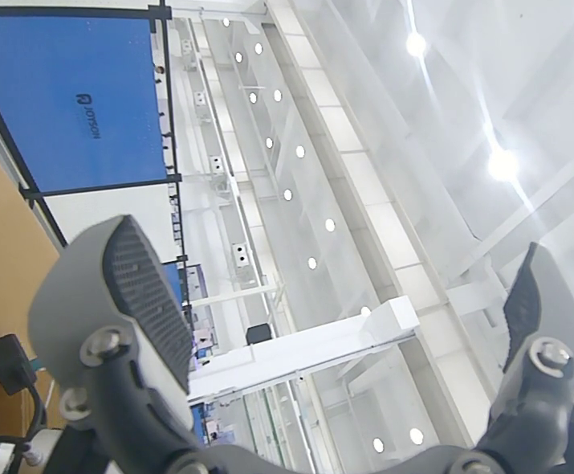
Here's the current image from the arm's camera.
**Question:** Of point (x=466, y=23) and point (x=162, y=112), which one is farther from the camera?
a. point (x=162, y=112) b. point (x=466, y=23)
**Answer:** b.

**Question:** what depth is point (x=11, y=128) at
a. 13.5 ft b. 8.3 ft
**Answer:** b.

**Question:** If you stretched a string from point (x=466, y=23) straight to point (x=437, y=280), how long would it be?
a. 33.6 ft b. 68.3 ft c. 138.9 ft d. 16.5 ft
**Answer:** d.

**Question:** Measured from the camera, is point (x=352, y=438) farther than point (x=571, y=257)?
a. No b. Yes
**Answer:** b.

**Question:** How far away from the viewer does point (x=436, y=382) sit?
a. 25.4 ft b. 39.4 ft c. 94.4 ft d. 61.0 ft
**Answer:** a.

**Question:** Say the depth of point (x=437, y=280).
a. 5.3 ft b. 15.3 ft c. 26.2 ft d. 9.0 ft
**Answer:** c.

